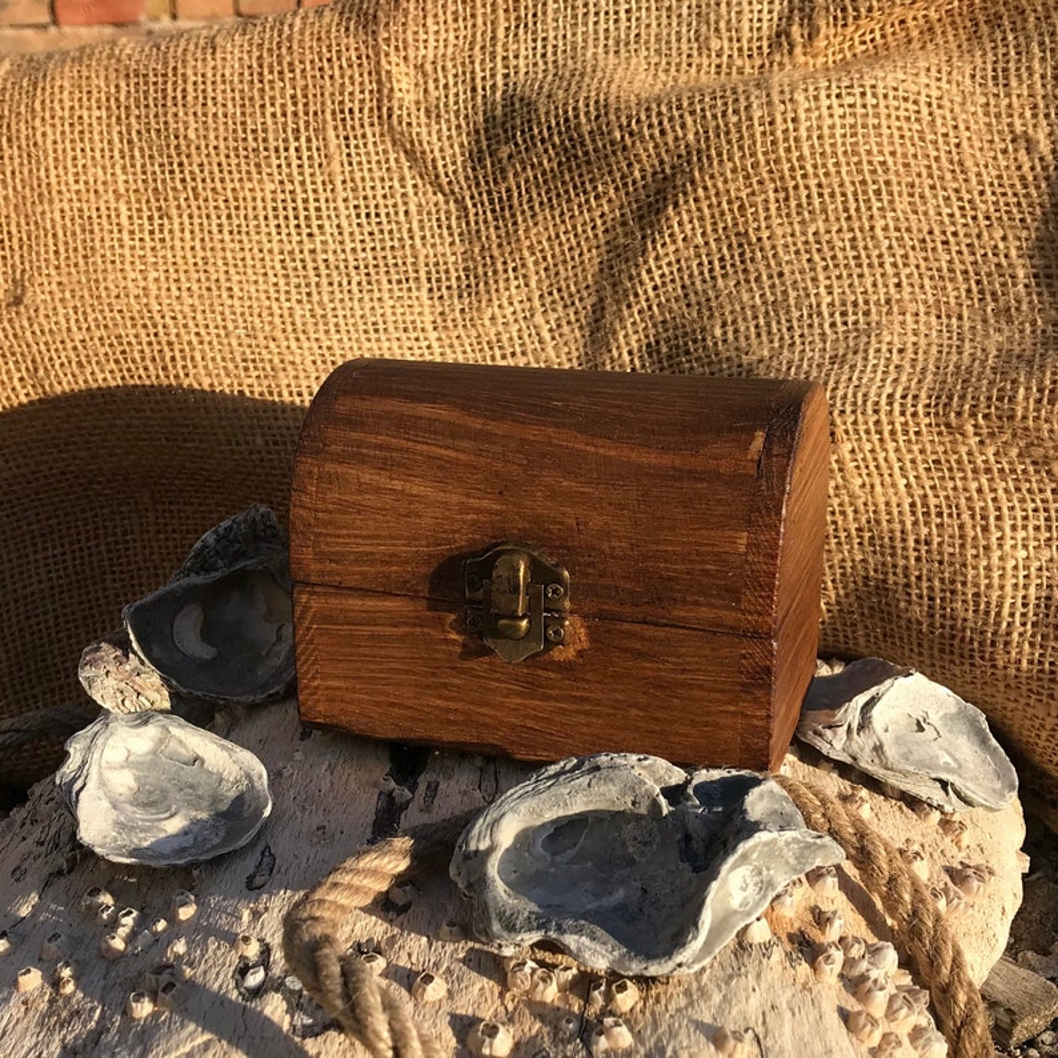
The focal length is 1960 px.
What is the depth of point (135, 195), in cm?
57.8
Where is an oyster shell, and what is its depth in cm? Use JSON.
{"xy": [632, 860], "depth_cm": 42.3}
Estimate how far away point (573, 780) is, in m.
0.43
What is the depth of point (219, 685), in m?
0.52
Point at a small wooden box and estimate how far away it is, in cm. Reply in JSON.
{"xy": [582, 568], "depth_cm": 45.9}
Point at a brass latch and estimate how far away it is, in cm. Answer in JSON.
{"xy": [516, 600], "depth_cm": 45.4}
